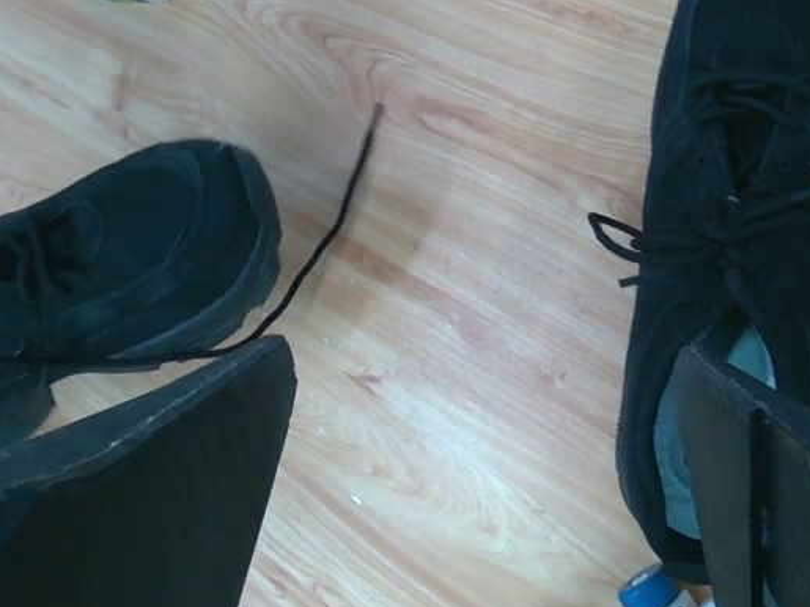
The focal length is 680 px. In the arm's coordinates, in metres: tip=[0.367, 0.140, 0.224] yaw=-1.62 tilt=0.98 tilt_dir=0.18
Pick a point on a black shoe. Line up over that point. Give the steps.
Black shoe: pixel (757, 242)
Where the gripper would land: (633, 331)
Error right in the picture ≈ 0.059 m
Error up in the picture ≈ 0.032 m
Picture right, in the arm's axes = (cos(yaw), sin(yaw)) = (cos(-1.62), sin(-1.62)) = (-0.049, -0.999)
Picture up, in the arm's axes = (-sin(yaw), cos(yaw)) = (0.999, -0.049)
Move = error right · picture right + error up · picture up = 0.059 · (-0.049, -0.999) + 0.032 · (0.999, -0.049) = (0.029, -0.061) m
Goal = tip + move = (0.367, 0.140) + (0.029, -0.061) = (0.396, 0.079) m
Distance to move = √(0.029² + (-0.061)²) = 0.068 m
Lined up before moving (within 0.02 m)? 0.068 ≥ 0.02, so no
